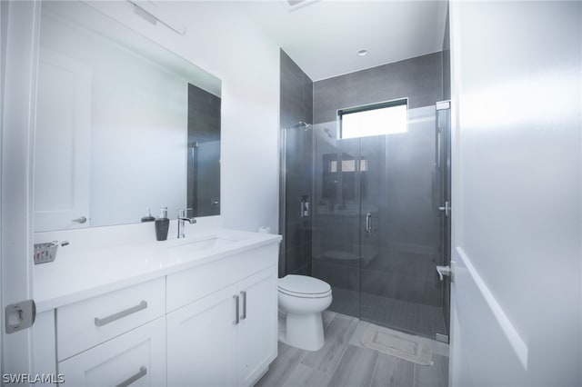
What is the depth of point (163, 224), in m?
1.322
